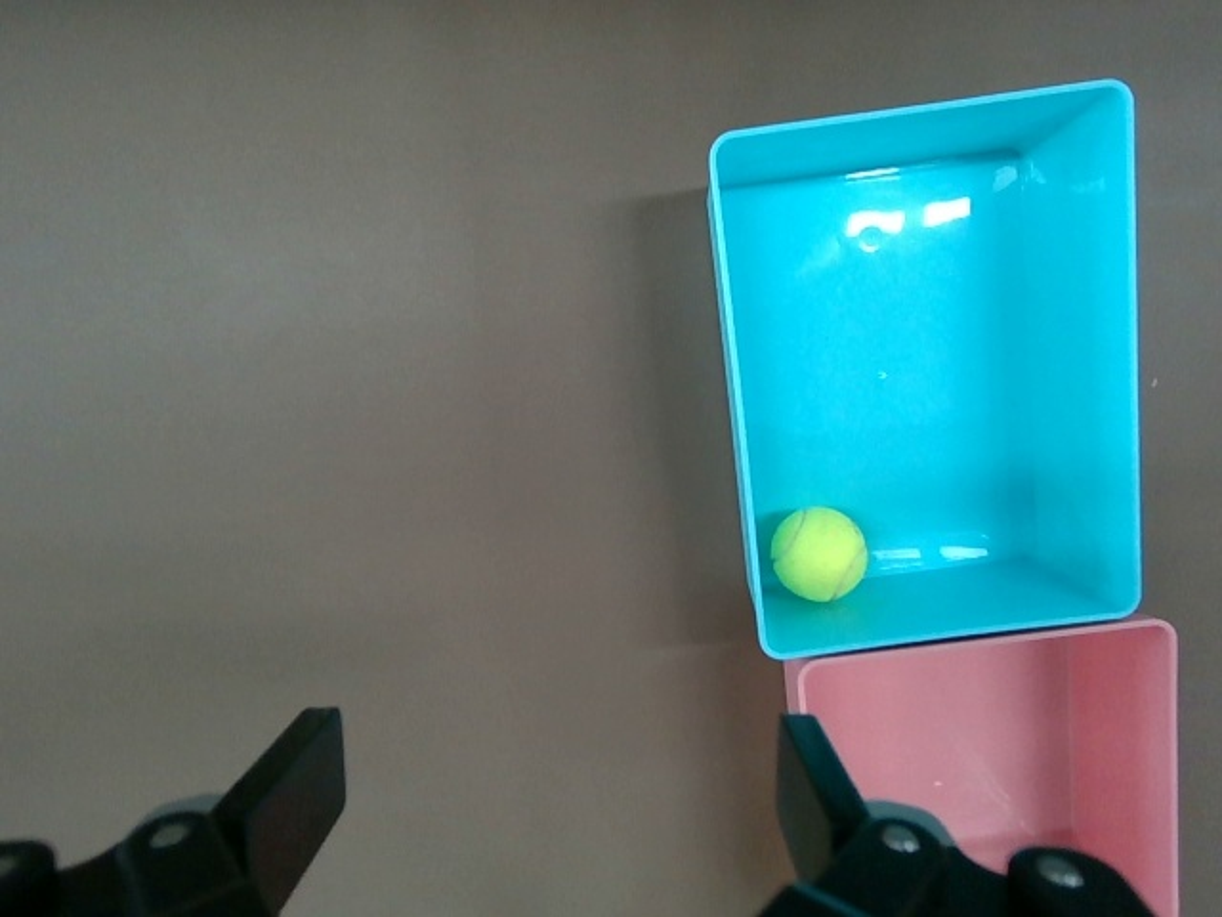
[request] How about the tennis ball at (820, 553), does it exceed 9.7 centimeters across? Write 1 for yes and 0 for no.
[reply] 0
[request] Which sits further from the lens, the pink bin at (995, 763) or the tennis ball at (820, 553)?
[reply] the pink bin
